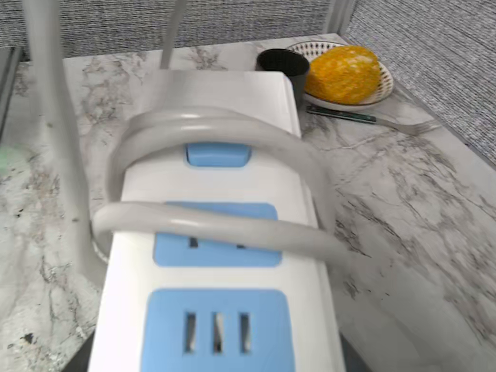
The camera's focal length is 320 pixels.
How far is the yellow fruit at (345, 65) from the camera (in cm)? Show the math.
Real size ≈ 9.7 cm
Edges: (338, 103), (350, 45)
Size in pixels = √((350 - 338)² + (103 - 45)²) = 59 px
Depth = focal length × real size / size in pixels = 320 × 9.7 / 59 = 52.6 cm
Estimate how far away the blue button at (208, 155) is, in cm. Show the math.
Real size ≈ 2.0 cm
Edges: (186, 155), (250, 155)
Size in pixels = 250 - 186 = 64 px
Depth = focal length × real size / size in pixels = 320 × 2.0 / 64 = 10.0 cm
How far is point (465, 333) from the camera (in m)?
0.333
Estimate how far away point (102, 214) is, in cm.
8.7
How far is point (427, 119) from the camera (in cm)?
58.4
